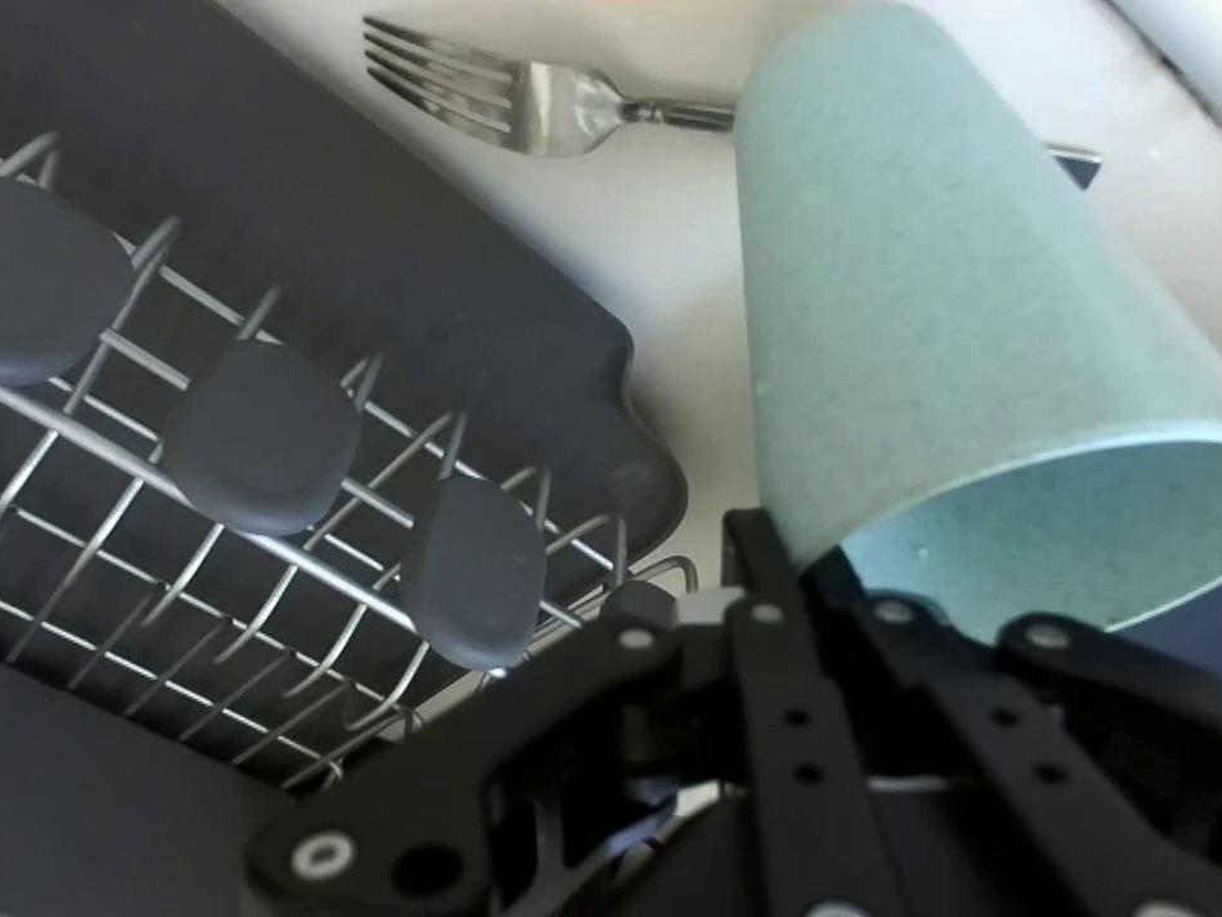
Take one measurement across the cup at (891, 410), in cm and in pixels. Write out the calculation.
Real size: about 6.7 cm
Edges: (772, 513), (1103, 230)
Apparent size = sqrt((1103 - 772)^2 + (513 - 230)^2) = 435 px
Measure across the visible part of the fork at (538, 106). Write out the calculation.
Real size: about 2.5 cm
Edges: (527, 154), (549, 64)
Apparent size = sqrt((549 - 527)^2 + (154 - 64)^2) = 93 px
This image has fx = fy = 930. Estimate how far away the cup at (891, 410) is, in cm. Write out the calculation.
Distance from the camera = focal length * real size / apparent size = 930 * 6.7 / 435 = 14.3 cm
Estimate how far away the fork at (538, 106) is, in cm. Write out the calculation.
Distance from the camera = focal length * real size / apparent size = 930 * 2.5 / 93 = 25.0 cm
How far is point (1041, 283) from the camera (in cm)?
13.4
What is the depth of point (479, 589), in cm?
23.6
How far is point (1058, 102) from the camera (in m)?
0.25
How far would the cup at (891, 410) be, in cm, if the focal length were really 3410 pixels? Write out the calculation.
Distance from the camera = focal length * real size / apparent size = 3410 * 6.7 / 435 = 52.5 cm
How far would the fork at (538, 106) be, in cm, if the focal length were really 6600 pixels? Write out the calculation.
Distance from the camera = focal length * real size / apparent size = 6600 * 2.5 / 93 = 177.4 cm
